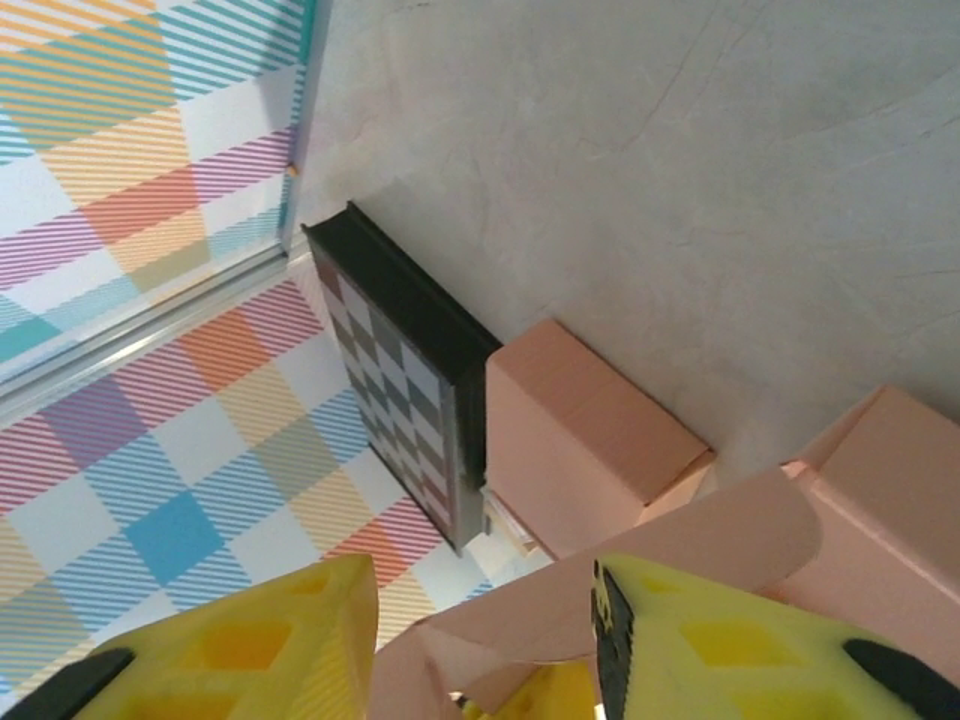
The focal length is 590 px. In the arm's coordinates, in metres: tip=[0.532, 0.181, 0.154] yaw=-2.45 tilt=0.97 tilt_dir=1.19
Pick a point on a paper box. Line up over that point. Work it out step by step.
Paper box: at (878, 479)
Going straight down, the gripper lands at: (913, 238)
Error right in the image ≈ 0.031 m (measured in the arm's xy plane; from this camera angle, the point appears left of the landing spot)
Error up in the image ≈ -0.040 m
Image right, in the arm's axes = (cos(yaw), sin(yaw)) = (cos(-2.45), sin(-2.45)) = (-0.770, -0.638)
Image up, in the arm's axes = (-sin(yaw), cos(yaw)) = (0.638, -0.770)
Move = error right × image right + error up × image up = 0.031 × (-0.770, -0.638) + (-0.040) × (0.638, -0.770) = (-0.049, 0.011) m
New position = tip + move = (0.532, 0.181) + (-0.049, 0.011) = (0.483, 0.192) m
Distance to move = √((-0.049)² + 0.011²) = 0.050 m
Already lined up (within 0.02 m)? 0.050 ≥ 0.02, so no
